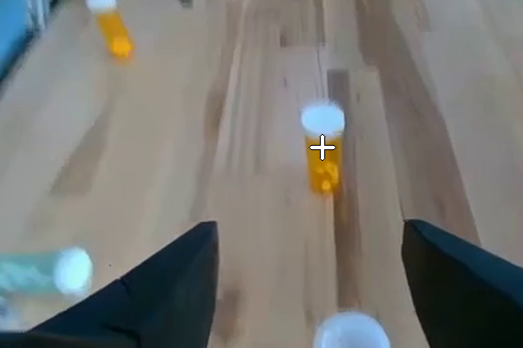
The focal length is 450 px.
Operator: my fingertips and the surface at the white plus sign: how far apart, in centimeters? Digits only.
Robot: 16.6
